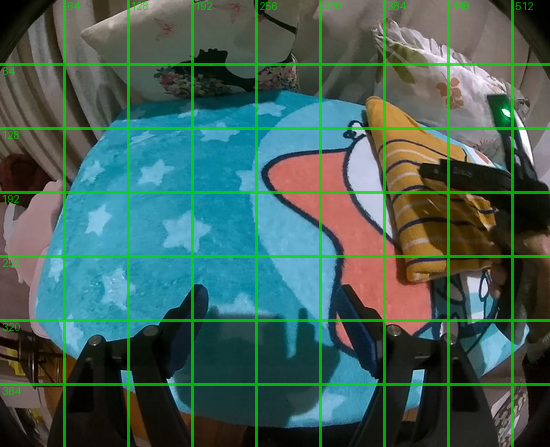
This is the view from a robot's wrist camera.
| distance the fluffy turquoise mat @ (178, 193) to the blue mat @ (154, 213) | 1.6 inches |
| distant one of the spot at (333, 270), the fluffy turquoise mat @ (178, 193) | The fluffy turquoise mat @ (178, 193) |
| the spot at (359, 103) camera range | 15.1 inches |
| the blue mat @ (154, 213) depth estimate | 9.2 inches |
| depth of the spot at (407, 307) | 7.4 inches |
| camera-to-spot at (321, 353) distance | 6.8 inches |
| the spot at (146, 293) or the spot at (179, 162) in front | The spot at (146, 293) |
